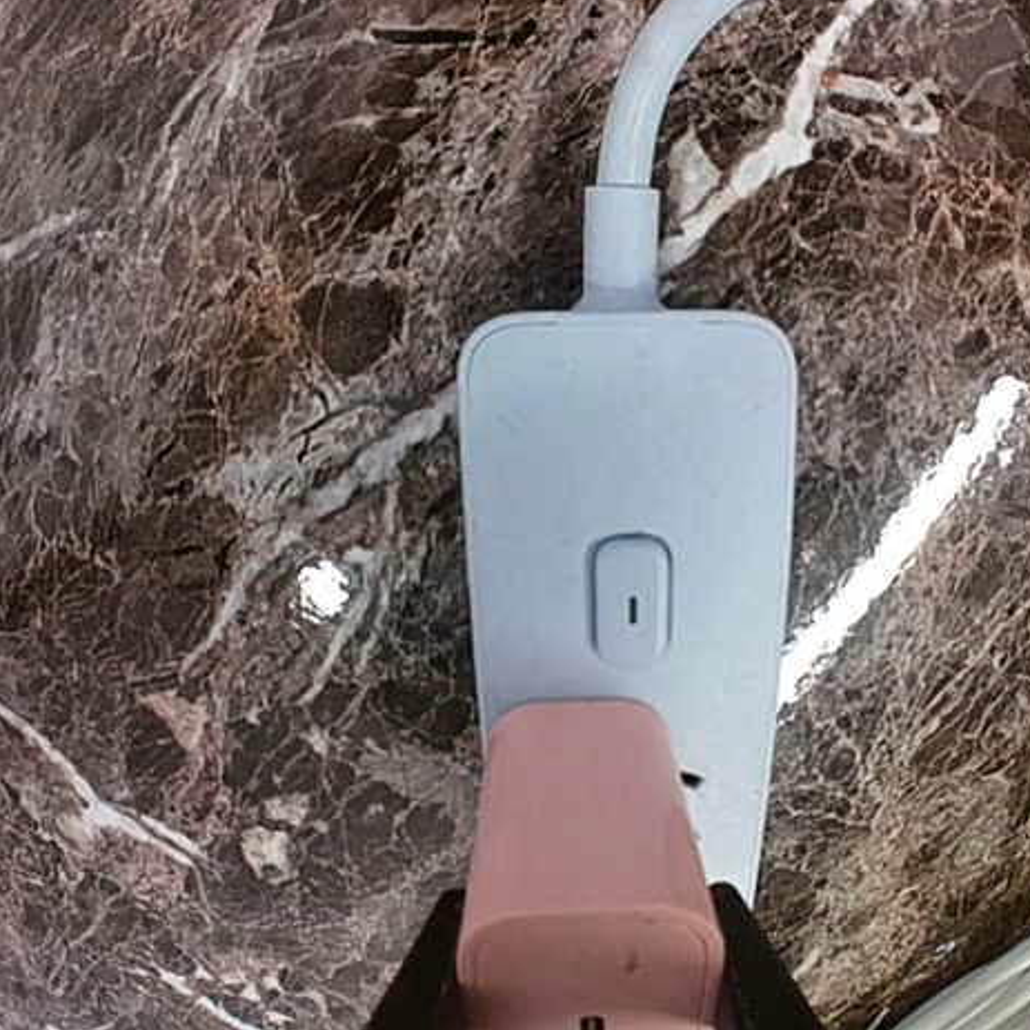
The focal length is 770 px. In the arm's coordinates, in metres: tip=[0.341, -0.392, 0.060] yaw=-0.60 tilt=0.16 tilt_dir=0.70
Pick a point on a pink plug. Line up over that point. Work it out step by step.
Pink plug: pixel (590, 884)
Spot straight below the gripper: (584, 740)
Gap right in the image ≈ -0.001 m
Gap up in the image ≈ 0.022 m (measured in the arm's xy plane; from this camera angle, the point appears below the landing spot)
Image right, in the arm's axes = (cos(yaw), sin(yaw)) = (cos(-0.60), sin(-0.60)) = (0.825, -0.565)
Image up, in the arm's axes = (-sin(yaw), cos(yaw)) = (0.565, 0.825)
Move = gap right × image right + gap up × image up = -0.001 × (0.825, -0.565) + 0.022 × (0.565, 0.825) = (0.012, 0.019) m
New position = tip + move = (0.341, -0.392) + (0.012, 0.019) = (0.353, -0.373) m
Distance to move = √(0.012² + 0.019²) = 0.022 m
Lined up already (within 0.02 m)? 0.022 ≥ 0.02, so no
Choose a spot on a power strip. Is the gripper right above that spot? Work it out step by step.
Power strip: pixel (628, 494)
Spot straight below the gripper: (584, 740)
Gap right in the image ≈ 0.006 m
Gap up in the image ≈ 0.054 m
Image right, in the arm's axes = (cos(yaw), sin(yaw)) = (cos(-0.60), sin(-0.60)) = (0.825, -0.565)
Image up, in the arm's axes = (-sin(yaw), cos(yaw)) = (0.565, 0.825)
Move = gap right × image right + gap up × image up = 0.006 × (0.825, -0.565) + 0.054 × (0.565, 0.825) = (0.035, 0.041) m
New position = tip + move = (0.341, -0.392) + (0.035, 0.041) = (0.376, -0.351) m
Distance to move = √(0.035² + 0.041²) = 0.054 m
Lined up (within 0.02 m)? 0.054 ≥ 0.02, so no
